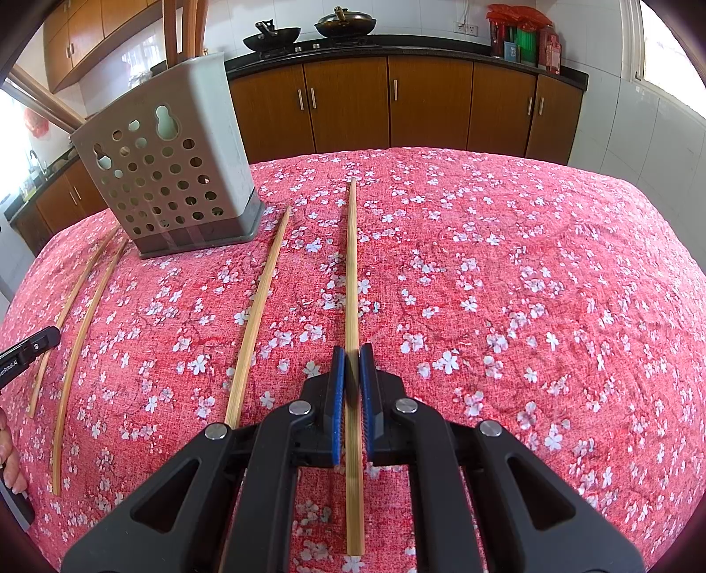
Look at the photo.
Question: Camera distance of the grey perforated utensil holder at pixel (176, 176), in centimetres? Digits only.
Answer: 15.0

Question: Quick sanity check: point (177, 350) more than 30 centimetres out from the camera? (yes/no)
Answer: no

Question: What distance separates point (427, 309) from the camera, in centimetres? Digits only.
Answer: 14.6

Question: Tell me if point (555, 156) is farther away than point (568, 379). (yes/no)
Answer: yes

